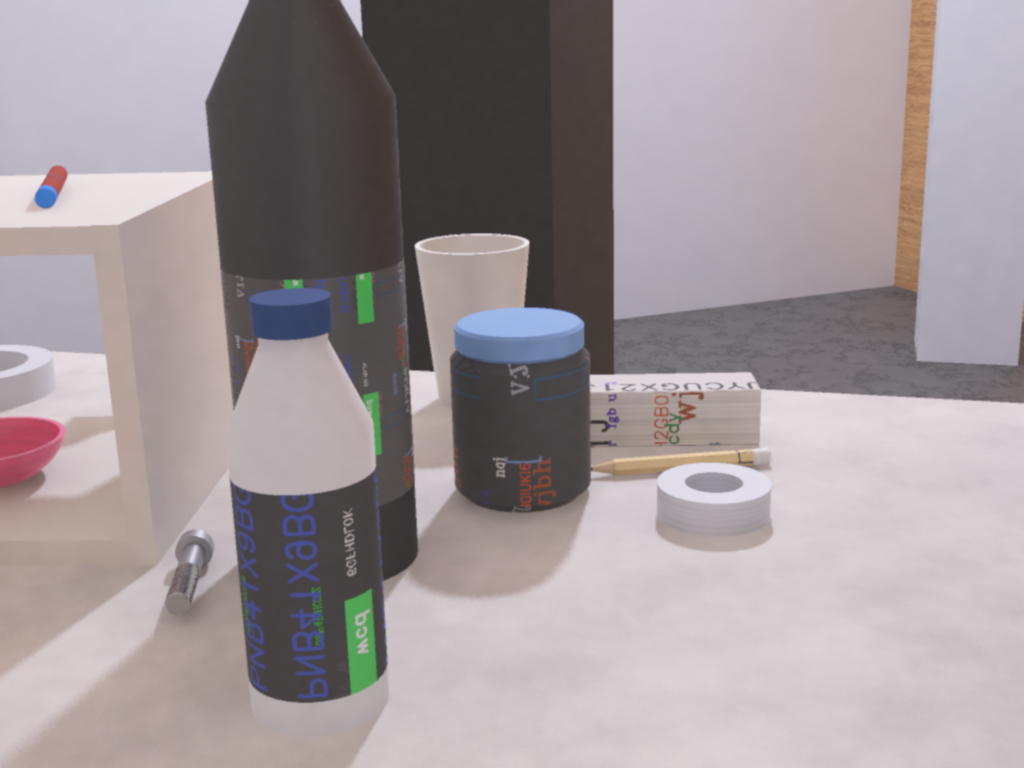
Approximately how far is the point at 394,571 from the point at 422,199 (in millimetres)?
1646

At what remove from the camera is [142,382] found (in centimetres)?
63.1

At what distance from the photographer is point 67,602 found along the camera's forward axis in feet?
2.005

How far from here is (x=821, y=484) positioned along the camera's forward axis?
73.6 centimetres

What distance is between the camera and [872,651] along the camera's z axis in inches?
21.47

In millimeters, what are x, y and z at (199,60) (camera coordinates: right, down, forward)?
(-861, -891, 3477)

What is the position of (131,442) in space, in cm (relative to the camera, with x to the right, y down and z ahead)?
(-19.0, 2.9, 63.1)

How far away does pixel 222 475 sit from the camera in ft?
2.537

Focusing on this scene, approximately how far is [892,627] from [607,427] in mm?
274

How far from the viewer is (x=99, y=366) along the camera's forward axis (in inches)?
40.45

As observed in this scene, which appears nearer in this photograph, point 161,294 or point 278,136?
point 278,136

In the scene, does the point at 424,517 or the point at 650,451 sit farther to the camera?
the point at 650,451

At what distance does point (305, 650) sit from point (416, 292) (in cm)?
181.2

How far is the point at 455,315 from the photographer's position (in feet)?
2.834

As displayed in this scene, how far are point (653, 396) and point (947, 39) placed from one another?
9.500ft

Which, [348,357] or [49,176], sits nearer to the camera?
[348,357]

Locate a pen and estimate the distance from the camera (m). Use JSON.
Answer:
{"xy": [51, 187], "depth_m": 0.667}

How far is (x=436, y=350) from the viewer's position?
2.910ft
